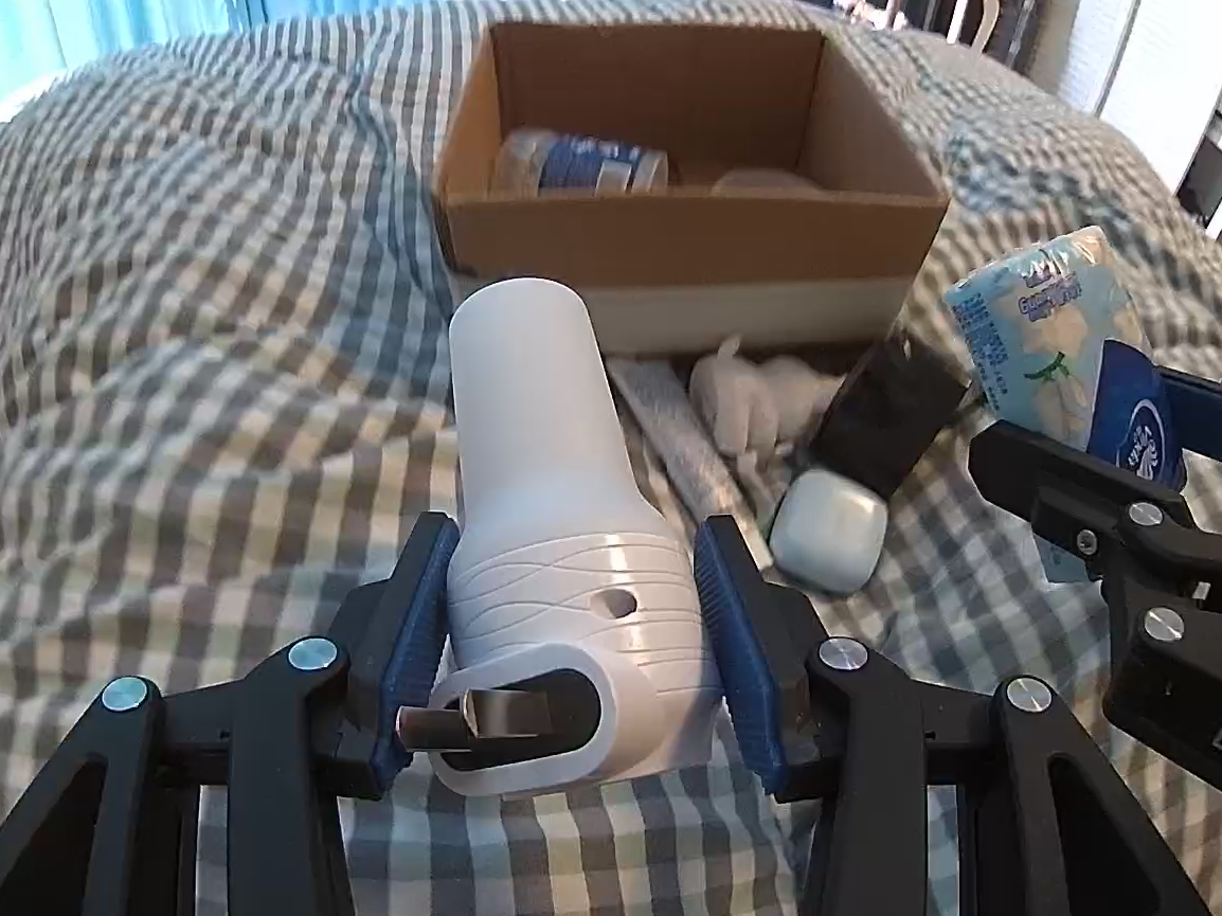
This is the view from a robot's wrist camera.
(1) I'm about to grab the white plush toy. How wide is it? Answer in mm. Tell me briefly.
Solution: Looks like 56 mm.
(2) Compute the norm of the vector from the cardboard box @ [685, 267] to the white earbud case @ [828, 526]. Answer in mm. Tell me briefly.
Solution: Around 124 mm, point to point.
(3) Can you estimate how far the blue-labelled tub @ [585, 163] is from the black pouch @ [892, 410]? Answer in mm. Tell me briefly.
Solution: Somewhere around 197 mm.
